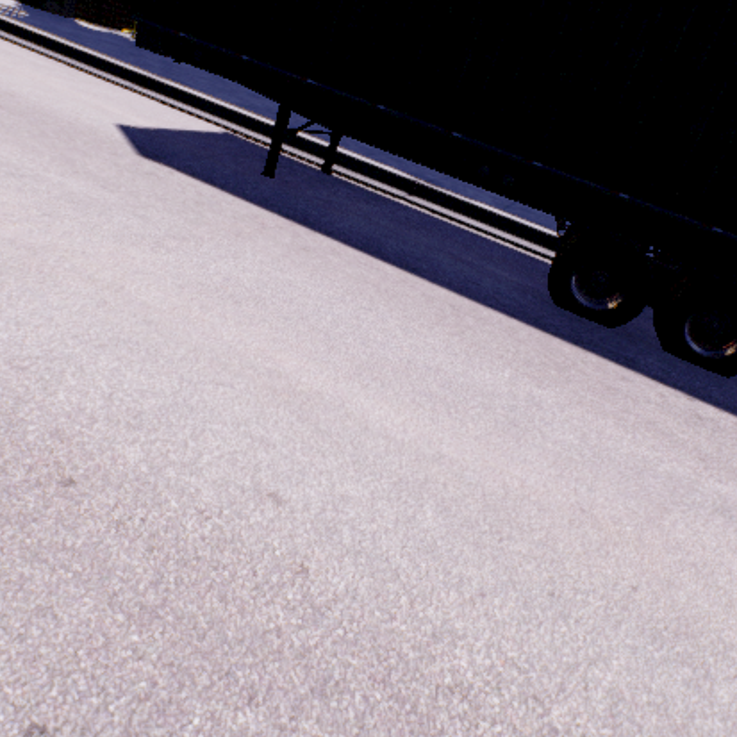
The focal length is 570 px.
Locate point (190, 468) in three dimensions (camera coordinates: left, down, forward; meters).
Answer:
(0.63, 0.34, 2.11)

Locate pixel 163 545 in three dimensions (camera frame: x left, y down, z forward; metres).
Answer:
(0.61, 0.51, 1.81)

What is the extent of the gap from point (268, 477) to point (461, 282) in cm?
350

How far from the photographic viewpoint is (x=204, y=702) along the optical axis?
1479 millimetres

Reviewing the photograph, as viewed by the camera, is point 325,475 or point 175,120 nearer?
point 325,475

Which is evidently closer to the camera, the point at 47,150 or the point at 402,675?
the point at 402,675

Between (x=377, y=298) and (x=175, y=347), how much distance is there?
1775 mm

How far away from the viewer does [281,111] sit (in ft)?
20.4

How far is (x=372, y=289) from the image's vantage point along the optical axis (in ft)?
14.1

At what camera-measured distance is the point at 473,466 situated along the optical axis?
2.69 m

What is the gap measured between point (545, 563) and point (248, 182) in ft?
16.6

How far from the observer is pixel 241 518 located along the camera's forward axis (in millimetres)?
1993

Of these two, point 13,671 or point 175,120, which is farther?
point 175,120

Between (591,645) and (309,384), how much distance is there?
61.8 inches

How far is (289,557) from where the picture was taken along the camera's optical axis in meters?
1.92

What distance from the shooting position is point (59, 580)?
1615 millimetres

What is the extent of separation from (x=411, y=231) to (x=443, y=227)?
36.4 inches

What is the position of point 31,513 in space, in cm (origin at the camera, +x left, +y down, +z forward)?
(98, 40, 176)

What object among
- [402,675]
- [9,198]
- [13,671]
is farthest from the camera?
[9,198]

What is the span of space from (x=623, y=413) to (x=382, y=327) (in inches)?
66.0

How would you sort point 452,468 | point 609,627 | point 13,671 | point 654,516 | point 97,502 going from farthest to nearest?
point 654,516
point 452,468
point 609,627
point 97,502
point 13,671

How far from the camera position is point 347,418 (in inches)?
106

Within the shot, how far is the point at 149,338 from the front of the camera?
2755 millimetres
